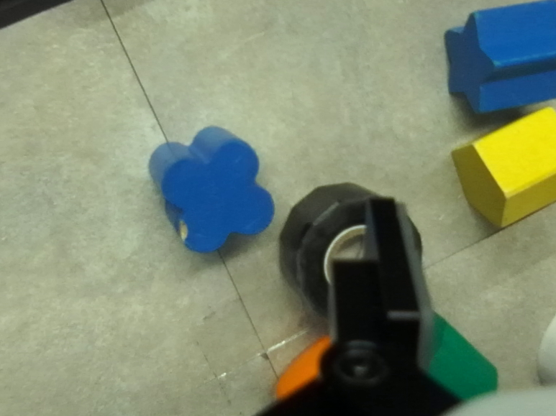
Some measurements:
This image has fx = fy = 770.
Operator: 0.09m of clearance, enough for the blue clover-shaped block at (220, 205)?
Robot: yes
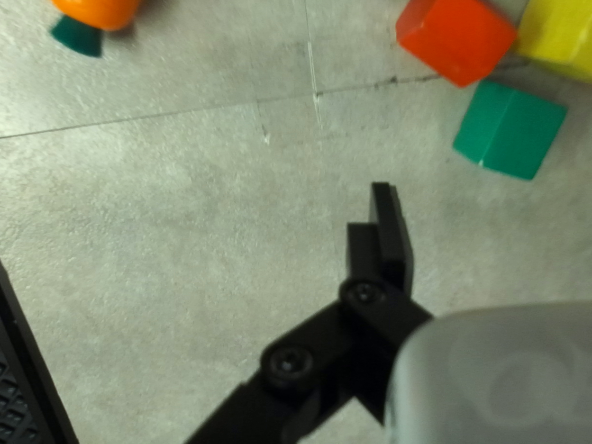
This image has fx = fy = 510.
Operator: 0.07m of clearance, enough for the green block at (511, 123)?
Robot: yes
